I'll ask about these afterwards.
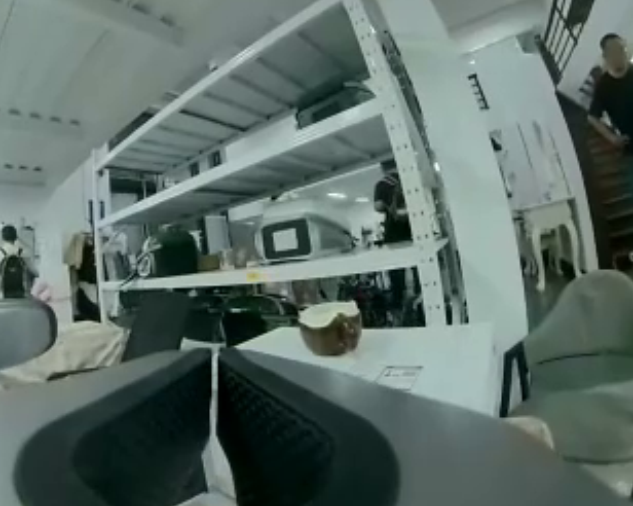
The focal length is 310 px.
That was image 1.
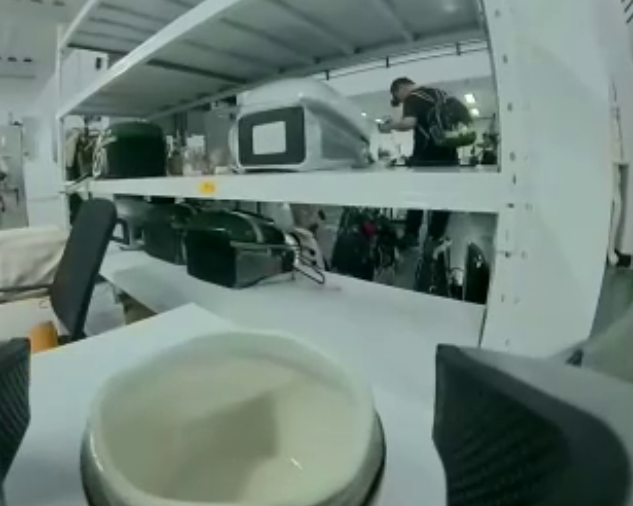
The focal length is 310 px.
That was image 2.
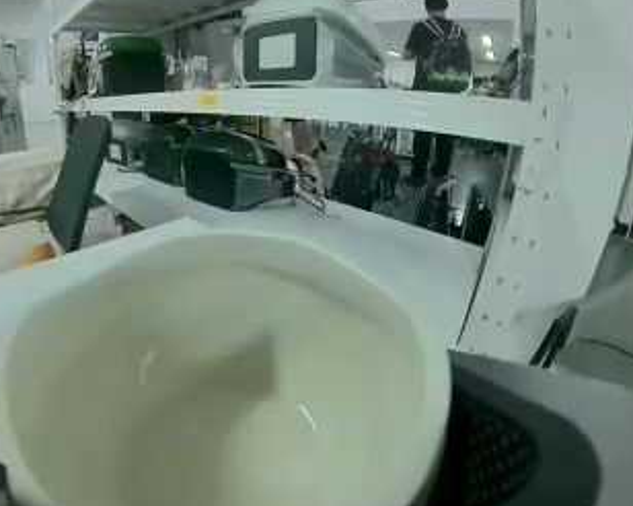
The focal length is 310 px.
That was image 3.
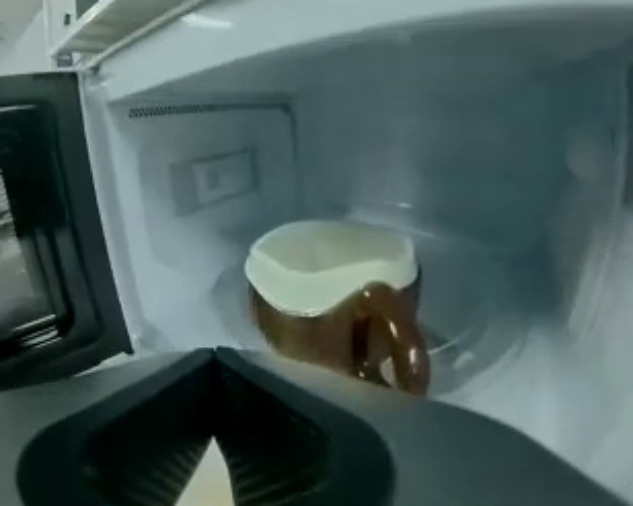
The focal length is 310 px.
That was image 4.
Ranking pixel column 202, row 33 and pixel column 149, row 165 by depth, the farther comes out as pixel column 149, row 165.
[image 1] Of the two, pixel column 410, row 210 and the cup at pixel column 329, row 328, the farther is pixel column 410, row 210.
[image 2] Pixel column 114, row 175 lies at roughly 0.98 m from the camera.
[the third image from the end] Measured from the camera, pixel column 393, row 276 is 1.74 m away.
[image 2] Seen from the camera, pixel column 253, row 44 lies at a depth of 0.79 m.
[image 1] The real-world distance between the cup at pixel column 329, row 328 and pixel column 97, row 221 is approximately 1.95 m.
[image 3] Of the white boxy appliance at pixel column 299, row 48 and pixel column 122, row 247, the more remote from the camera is the white boxy appliance at pixel column 299, row 48.
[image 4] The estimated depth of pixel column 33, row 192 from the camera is 0.15 m.
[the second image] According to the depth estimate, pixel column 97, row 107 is 1.14 m from the camera.
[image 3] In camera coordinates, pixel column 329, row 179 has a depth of 1.75 m.
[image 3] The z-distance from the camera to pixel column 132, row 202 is 1.00 m.
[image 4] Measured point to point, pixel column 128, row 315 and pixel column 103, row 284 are 0.04 m apart.
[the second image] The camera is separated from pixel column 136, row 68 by 0.76 m.
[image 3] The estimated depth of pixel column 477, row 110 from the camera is 0.34 m.
